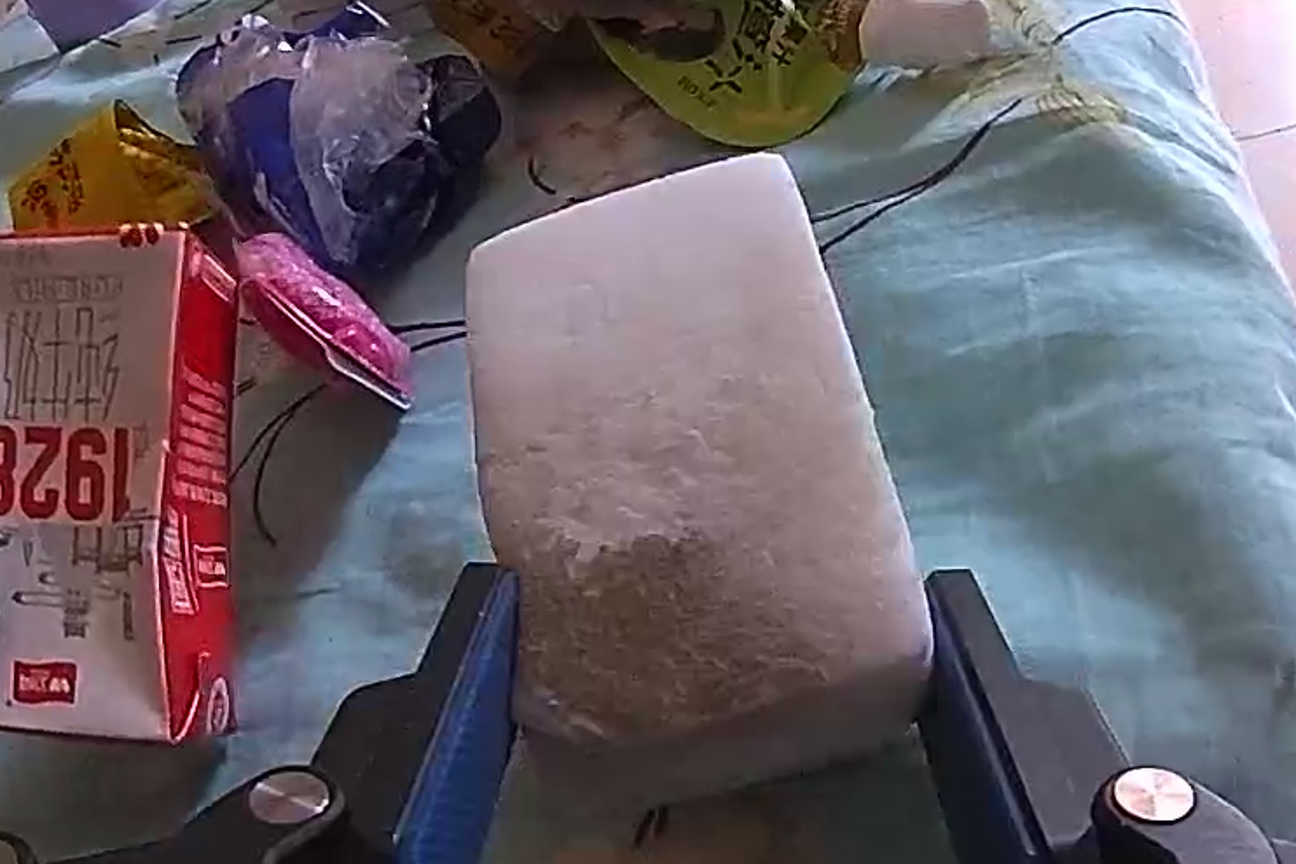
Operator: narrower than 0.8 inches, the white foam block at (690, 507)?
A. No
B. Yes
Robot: A
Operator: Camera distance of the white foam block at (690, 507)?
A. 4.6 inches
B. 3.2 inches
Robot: A
